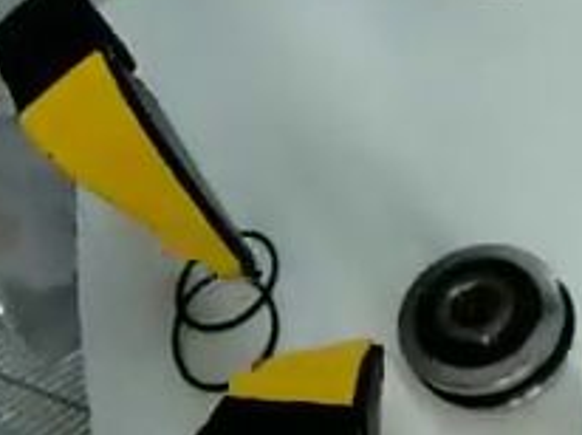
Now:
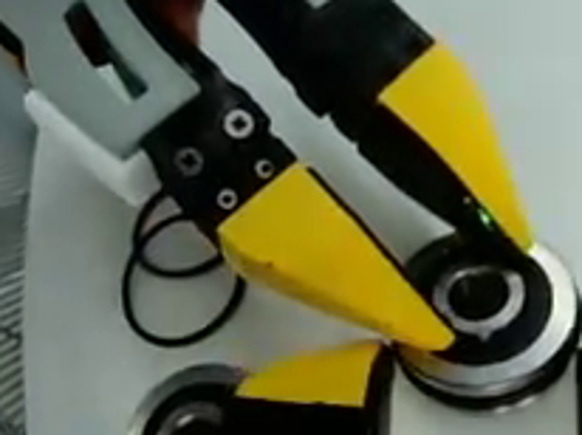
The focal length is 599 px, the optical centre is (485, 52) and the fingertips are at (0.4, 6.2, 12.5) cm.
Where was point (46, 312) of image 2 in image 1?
[105, 375]
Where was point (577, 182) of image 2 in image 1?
[569, 185]
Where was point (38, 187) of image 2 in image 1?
[84, 263]
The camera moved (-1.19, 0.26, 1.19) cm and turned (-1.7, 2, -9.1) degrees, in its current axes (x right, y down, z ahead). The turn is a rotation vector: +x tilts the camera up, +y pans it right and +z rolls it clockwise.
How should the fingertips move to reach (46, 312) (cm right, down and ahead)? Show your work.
In image 1: (105, 375)
Lens distortion: too large to triangulate
Estimated depth ≈ 13.7 cm
Right of the camera ≈ -13.7 cm
Down from the camera ≈ 8.1 cm
Offset = (right, down, depth) − fingertips = (-13.7, 8.1, 13.7) − (0.4, 6.2, 12.5) = (-14.1, 1.9, 1.2) cm
Between the fingers? no
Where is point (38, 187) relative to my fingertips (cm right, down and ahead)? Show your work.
In image 1: (84, 263)
Lens distortion: too large to triangulate
Estimated depth ≈ 18.3 cm
Right of the camera ≈ -17.6 cm
Down from the camera ≈ 5.3 cm
Offset = (right, down, depth) − fingertips = (-17.6, 5.3, 18.3) − (0.4, 6.2, 12.5) = (-18.0, -0.9, 5.8) cm
Between the fingers? no
